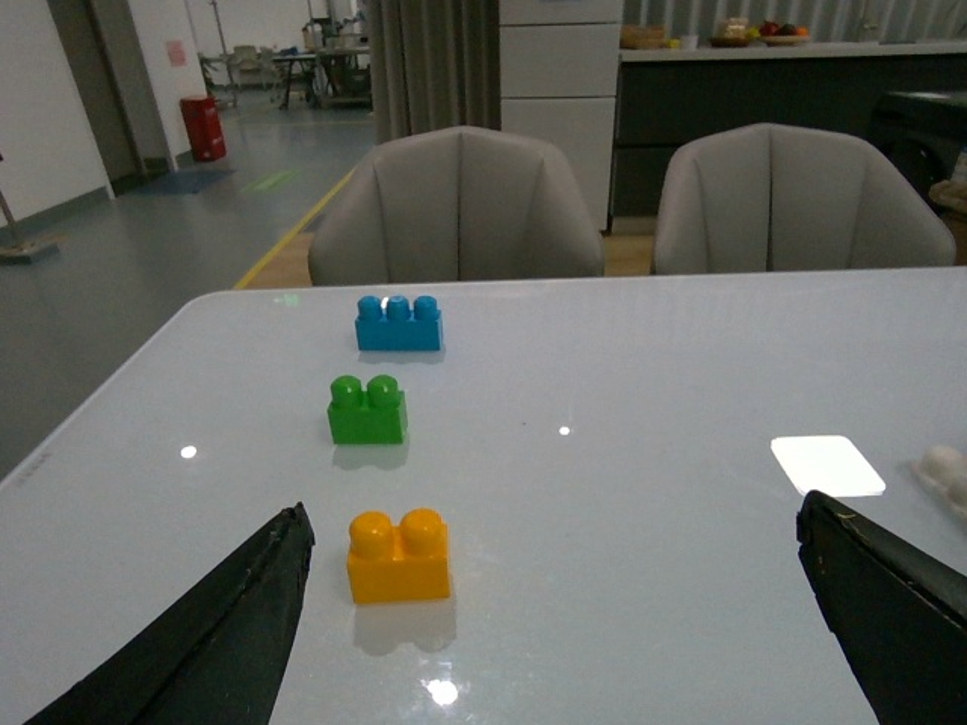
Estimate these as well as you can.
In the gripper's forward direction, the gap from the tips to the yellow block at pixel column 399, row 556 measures 19 cm.
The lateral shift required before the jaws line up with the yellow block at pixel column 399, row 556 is 6 cm to the left.
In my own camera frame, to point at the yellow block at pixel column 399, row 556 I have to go down.
